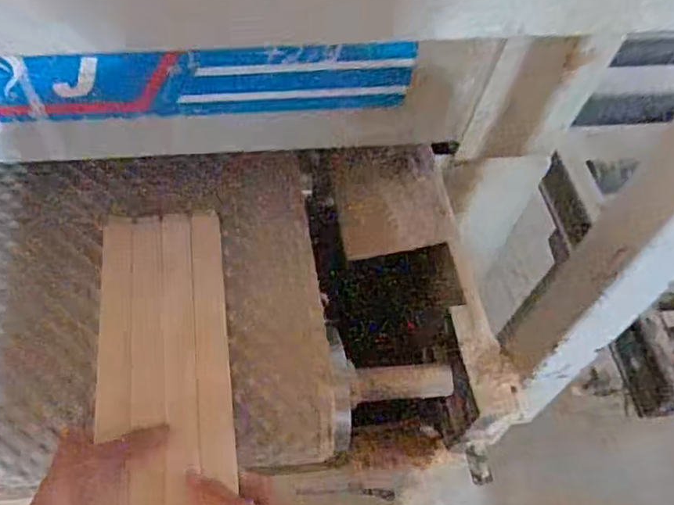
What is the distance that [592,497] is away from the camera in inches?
55.21

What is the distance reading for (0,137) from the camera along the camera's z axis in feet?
1.880

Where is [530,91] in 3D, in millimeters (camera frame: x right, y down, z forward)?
(186, -157, 652)

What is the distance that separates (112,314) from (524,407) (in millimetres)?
417

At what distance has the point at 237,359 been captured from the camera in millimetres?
601

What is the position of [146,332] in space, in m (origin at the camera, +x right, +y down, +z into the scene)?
(-0.182, 0.077, 0.576)

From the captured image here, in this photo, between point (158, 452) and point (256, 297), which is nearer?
point (158, 452)

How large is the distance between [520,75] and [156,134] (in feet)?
1.182

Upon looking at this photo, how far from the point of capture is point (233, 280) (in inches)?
25.20

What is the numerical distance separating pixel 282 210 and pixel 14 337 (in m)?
0.313

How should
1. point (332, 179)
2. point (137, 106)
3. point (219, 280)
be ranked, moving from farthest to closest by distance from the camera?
point (332, 179) > point (219, 280) > point (137, 106)

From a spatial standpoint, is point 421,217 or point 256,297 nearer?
point 256,297

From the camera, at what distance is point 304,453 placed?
61.3 centimetres

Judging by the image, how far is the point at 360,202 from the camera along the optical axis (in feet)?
2.518

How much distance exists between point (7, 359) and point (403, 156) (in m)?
0.495

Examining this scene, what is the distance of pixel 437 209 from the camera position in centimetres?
75.1

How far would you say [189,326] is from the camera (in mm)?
586

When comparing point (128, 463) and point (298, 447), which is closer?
point (128, 463)

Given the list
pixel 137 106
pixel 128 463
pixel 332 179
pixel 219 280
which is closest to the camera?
pixel 128 463

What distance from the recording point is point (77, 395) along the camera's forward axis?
558mm

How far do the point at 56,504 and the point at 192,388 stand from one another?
0.148 meters

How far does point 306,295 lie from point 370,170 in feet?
0.681

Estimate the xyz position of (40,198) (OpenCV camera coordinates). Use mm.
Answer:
(-337, -61, 676)
